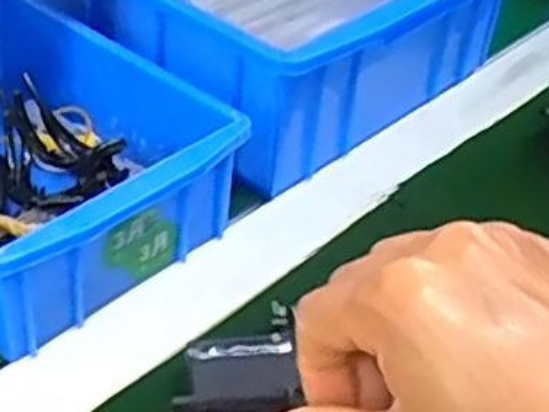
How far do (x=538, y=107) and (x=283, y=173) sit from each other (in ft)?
0.506

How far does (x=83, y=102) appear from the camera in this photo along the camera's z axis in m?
0.467

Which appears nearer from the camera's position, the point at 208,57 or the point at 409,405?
the point at 409,405

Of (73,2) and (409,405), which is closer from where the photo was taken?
(409,405)

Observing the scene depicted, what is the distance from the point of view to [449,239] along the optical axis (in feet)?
0.837

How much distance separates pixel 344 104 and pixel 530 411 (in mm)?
244

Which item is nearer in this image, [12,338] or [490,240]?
[490,240]

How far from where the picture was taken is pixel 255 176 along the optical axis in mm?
453

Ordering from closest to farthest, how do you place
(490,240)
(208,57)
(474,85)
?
1. (490,240)
2. (208,57)
3. (474,85)

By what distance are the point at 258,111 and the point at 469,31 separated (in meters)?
0.157

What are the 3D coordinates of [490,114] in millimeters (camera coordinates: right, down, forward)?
(119, -51, 519)

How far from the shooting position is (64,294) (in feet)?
1.177

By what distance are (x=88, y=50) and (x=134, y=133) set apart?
45mm

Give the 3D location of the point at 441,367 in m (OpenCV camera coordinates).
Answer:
(0.042, 0.040, 0.237)

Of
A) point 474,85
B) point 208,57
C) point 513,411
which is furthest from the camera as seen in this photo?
point 474,85

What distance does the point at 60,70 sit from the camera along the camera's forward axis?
0.472m

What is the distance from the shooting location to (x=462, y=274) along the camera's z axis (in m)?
0.247

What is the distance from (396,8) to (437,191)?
3.72 inches

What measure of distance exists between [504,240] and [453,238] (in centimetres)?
1.6

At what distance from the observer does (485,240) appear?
257mm

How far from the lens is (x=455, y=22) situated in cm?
49.8

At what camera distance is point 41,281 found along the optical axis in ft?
1.132

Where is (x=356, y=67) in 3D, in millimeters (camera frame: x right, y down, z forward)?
(38, -65, 441)
